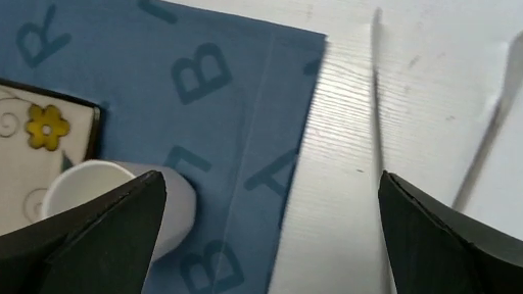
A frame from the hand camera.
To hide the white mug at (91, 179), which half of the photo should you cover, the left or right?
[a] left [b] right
[a] left
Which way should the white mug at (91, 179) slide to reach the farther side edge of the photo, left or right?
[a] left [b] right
[b] right
